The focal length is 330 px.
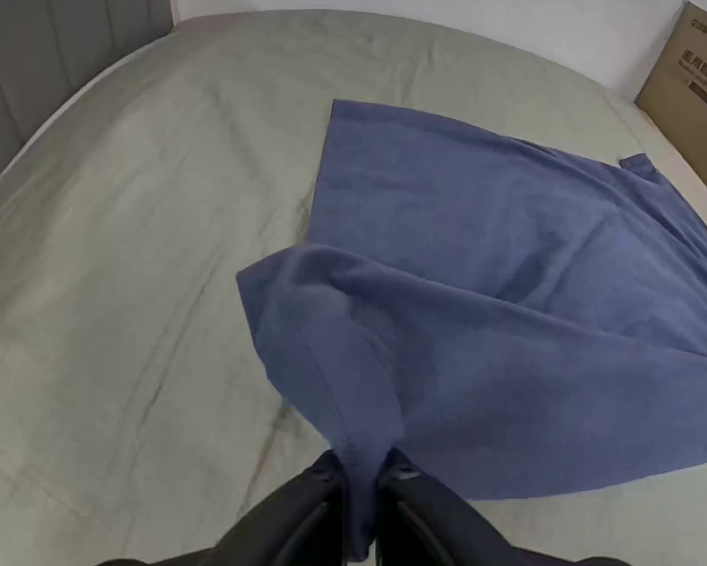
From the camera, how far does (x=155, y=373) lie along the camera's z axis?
17.6 centimetres

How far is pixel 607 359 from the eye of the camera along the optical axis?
197 millimetres

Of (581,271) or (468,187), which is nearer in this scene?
(581,271)

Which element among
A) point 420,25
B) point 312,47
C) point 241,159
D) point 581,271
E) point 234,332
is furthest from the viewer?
point 420,25

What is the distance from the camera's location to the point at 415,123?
13.57 inches

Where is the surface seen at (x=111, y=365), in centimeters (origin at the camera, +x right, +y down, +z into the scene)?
(-15.7, 4.9, 17.4)

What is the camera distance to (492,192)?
289 millimetres

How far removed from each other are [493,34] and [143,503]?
1.177 meters

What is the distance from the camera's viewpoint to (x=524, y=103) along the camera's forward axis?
0.457m

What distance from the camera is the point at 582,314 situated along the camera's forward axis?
0.219 meters

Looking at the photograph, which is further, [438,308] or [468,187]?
[468,187]

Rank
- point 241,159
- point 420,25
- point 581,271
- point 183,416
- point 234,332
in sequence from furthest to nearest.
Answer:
point 420,25 → point 241,159 → point 581,271 → point 234,332 → point 183,416

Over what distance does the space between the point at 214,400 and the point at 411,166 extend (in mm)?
259

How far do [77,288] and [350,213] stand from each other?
22.6 cm

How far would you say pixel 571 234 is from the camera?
0.264 m

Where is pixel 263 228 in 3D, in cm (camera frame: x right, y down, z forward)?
(-6.7, -4.2, 24.3)

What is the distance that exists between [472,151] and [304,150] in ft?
0.580

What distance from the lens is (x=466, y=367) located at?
0.186m

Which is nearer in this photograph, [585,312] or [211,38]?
[585,312]

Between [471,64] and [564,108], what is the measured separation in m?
0.195

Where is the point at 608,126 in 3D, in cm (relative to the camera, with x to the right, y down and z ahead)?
(51.7, -33.8, 50.8)

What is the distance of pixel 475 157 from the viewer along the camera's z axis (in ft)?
1.061

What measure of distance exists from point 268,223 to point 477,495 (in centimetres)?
23.3
